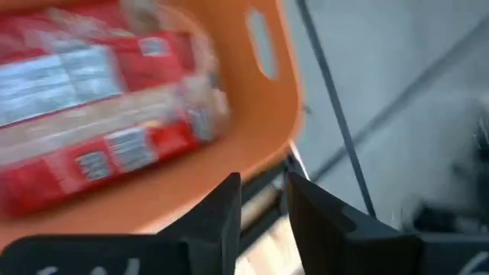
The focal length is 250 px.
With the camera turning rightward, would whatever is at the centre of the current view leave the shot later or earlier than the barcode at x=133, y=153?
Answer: later
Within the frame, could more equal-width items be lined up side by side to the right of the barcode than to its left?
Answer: yes
